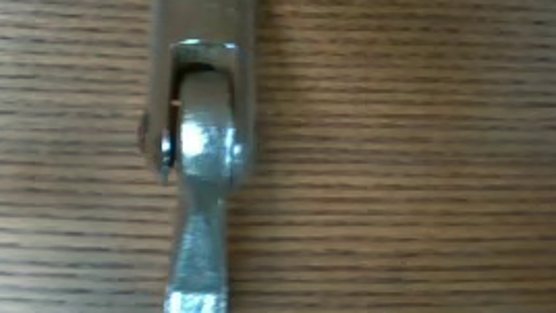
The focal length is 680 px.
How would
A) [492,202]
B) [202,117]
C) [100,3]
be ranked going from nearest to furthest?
[202,117] → [100,3] → [492,202]

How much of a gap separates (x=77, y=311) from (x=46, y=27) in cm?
5.5

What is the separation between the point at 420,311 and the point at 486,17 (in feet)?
0.197

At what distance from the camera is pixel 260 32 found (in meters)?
0.119

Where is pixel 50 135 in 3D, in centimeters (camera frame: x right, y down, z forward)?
(-4.1, -0.4, 12.0)

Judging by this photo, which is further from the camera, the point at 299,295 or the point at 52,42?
the point at 299,295

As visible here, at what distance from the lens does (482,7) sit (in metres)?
0.123

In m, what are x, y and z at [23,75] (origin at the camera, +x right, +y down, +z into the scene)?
(-0.045, -0.014, 0.116)

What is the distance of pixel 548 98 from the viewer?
0.427 feet

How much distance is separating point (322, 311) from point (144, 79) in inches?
2.32

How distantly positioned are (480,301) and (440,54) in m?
0.053

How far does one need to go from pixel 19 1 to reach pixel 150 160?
41mm

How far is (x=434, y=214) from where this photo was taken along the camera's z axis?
13.4 centimetres

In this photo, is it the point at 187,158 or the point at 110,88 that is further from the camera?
the point at 110,88

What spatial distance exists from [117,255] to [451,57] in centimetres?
7.3

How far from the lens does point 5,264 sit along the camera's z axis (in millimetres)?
126

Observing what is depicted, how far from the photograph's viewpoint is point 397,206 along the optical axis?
0.435 ft

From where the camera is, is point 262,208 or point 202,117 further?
point 262,208

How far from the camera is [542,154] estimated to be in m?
0.133

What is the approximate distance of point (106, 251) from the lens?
0.419 feet

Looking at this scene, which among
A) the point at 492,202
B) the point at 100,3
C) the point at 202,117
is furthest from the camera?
the point at 492,202

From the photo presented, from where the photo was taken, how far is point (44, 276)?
0.418 ft

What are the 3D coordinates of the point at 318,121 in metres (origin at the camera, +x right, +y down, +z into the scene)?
(0.007, -0.006, 0.125)
